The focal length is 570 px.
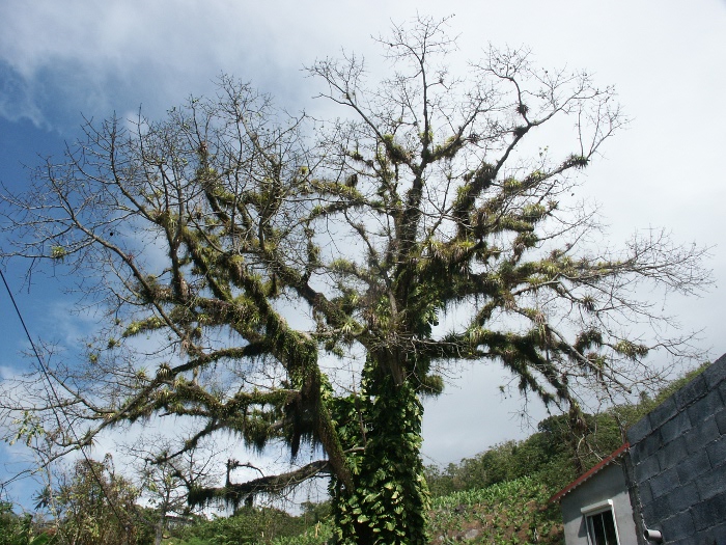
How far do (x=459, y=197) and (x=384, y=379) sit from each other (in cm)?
381

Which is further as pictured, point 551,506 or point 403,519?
point 551,506

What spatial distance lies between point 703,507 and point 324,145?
821 centimetres

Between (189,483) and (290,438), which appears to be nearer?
(290,438)

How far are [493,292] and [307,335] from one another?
4047mm

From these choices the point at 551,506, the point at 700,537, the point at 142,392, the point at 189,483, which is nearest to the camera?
the point at 700,537

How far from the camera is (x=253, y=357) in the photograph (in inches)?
385

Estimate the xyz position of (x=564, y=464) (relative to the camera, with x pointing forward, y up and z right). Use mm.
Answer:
(20984, -7115, 7481)

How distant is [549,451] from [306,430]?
25483 mm

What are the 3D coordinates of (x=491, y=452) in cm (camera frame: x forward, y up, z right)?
(4275, -1356, 968)

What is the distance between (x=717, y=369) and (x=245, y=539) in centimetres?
2281

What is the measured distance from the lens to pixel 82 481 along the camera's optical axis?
35.6 ft

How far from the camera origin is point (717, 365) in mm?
3268

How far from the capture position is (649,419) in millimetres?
4008

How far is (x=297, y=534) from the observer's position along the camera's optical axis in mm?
32656

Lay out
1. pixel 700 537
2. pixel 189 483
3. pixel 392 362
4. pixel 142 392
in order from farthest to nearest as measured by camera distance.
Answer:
pixel 189 483, pixel 392 362, pixel 142 392, pixel 700 537

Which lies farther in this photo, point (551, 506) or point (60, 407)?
point (551, 506)

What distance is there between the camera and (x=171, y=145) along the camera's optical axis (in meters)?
7.83

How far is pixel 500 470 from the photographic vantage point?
36.4m

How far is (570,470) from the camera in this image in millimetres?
19844

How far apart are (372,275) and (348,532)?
479cm

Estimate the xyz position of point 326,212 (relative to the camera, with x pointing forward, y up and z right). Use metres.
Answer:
(11.88, 1.26, -0.77)

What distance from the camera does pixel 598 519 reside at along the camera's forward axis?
1168 centimetres
